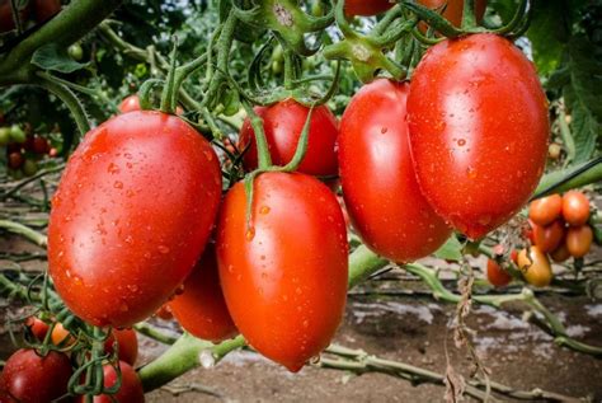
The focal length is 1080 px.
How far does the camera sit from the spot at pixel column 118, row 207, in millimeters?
Maybe 457 millimeters.

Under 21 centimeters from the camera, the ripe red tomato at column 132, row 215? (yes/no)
No

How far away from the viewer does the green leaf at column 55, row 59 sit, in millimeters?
Its depth is about 550 millimeters.

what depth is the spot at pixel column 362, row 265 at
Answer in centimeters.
The depth is 71.7 centimeters.

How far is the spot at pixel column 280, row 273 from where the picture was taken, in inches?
Around 18.4 inches.

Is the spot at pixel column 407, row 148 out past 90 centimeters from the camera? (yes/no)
No

